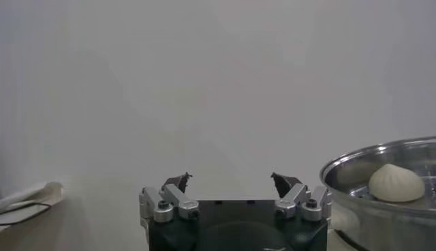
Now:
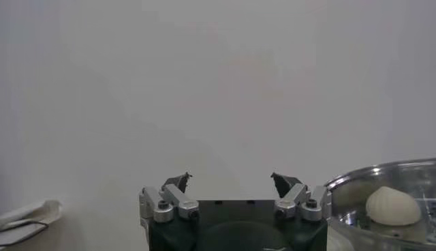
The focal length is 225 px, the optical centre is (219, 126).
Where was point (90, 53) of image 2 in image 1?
[89, 32]
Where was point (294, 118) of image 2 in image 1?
[297, 99]
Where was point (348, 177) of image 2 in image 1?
[352, 156]
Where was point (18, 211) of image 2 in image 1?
[21, 193]
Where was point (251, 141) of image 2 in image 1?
[253, 123]
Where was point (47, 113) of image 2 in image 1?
[46, 95]
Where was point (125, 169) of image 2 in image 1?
[126, 151]
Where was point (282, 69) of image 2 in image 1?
[285, 48]
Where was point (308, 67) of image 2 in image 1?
[313, 47]
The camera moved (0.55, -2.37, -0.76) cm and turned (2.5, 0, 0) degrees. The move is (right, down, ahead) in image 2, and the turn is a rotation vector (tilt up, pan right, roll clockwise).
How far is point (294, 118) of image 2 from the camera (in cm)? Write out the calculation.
Same point in image 1: (297, 99)
Lens distortion: small
With the camera's turn undone = (297, 99) rotated by (-2.5, 0, 0) degrees = (297, 109)
Shift in y = 109 − 118 = -9 px, too small to triangulate
Depth ≈ 61.5 cm
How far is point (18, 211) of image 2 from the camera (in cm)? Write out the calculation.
Same point in image 1: (21, 193)
Lens distortion: small
With the camera's turn undone = (21, 193) rotated by (-2.5, 0, 0) degrees = (18, 204)
Shift in y = 204 − 211 = -7 px, too small to triangulate
Depth ≈ 58.1 cm
